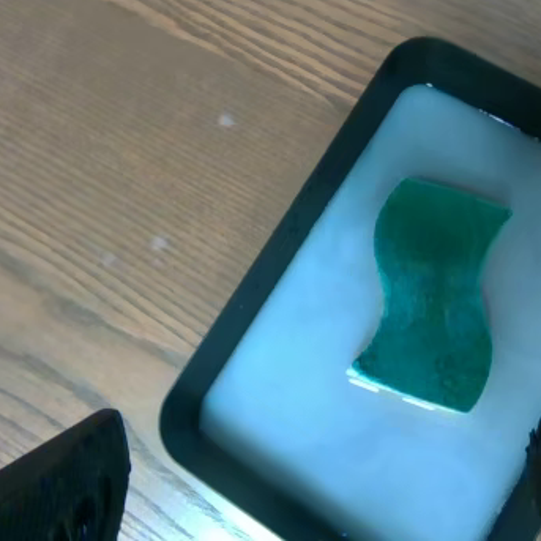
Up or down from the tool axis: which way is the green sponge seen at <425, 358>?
Shift down.

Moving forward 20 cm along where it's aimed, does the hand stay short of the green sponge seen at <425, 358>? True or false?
False.

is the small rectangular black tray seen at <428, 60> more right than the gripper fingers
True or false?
True.

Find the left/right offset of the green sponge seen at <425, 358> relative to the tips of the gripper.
My estimate is 4.9 cm to the right.

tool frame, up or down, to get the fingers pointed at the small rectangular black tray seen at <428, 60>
Move up.

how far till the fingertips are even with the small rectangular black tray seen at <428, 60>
24.7 cm in the pointing direction.

